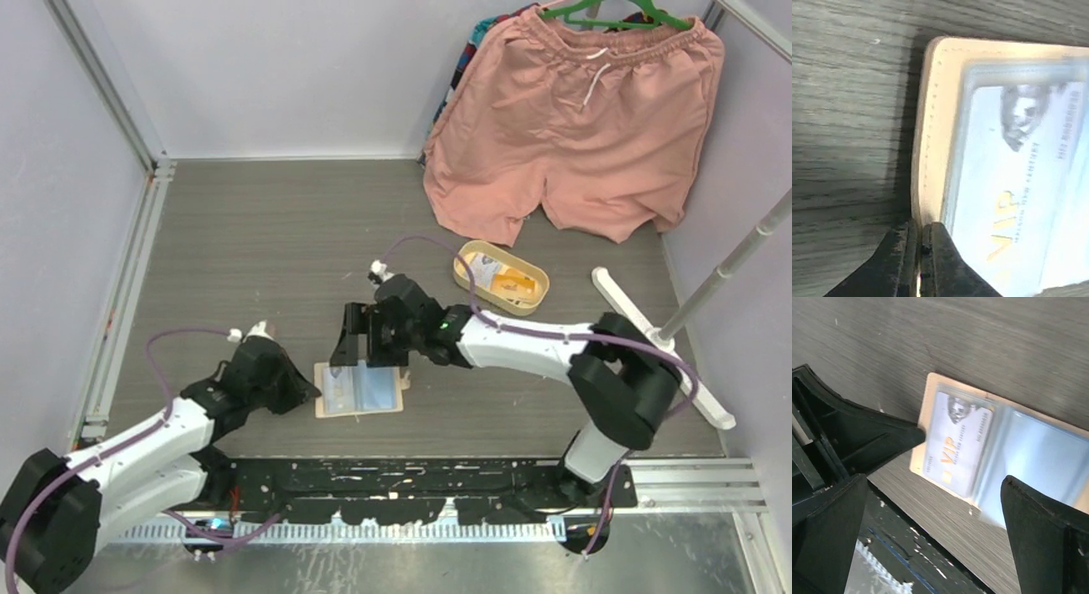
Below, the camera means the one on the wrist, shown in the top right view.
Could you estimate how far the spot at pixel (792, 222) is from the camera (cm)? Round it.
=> The camera is 13 cm from the spot at pixel (792, 222).
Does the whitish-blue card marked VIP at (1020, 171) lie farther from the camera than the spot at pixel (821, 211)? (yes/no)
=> Yes
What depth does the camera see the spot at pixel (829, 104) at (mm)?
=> 124 mm or so.
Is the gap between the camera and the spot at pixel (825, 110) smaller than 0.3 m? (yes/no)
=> Yes
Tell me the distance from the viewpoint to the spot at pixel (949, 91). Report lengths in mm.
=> Approximately 141 mm.
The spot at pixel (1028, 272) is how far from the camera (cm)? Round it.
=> 19 cm from the camera.
